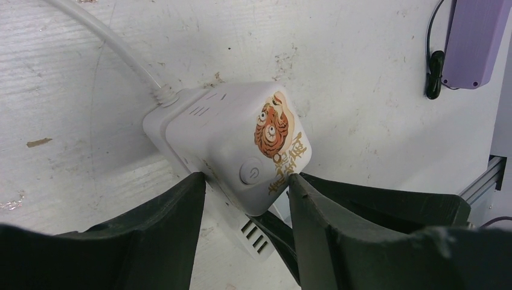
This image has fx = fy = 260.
Does reaching the purple power strip @ (477,42) mean moving the hand left or right? -> right
Distance the end effector must still advance to draw level with the purple power strip @ (477,42)? [cm] -> 24.4 cm
How far must the arm move sideways so the gripper is aligned with the socket cube @ (235,139)? [cm] -> left by 0.4 cm
